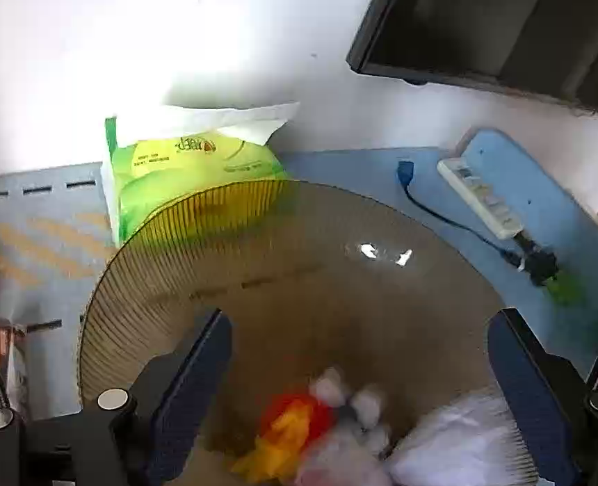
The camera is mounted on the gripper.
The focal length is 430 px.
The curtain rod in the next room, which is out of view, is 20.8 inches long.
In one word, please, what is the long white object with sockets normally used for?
Power
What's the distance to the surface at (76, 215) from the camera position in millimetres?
315 mm
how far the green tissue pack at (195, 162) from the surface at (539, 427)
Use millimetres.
276 mm
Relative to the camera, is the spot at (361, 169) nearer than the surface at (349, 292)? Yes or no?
no
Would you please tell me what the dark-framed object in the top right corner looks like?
It looks like the lower part of a dark screen or monitor.
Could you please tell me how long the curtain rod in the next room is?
The curtain rod in the next room is 20.8 inches long.
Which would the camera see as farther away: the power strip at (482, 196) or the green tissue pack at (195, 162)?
the power strip
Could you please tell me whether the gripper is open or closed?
It is open.
